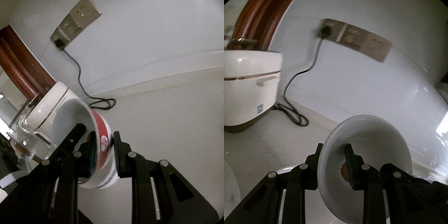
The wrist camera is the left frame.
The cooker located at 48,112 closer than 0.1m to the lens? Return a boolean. False
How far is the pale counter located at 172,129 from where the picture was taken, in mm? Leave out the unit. 231
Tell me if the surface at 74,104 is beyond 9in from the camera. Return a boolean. False
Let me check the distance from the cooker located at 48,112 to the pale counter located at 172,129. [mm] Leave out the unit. 403
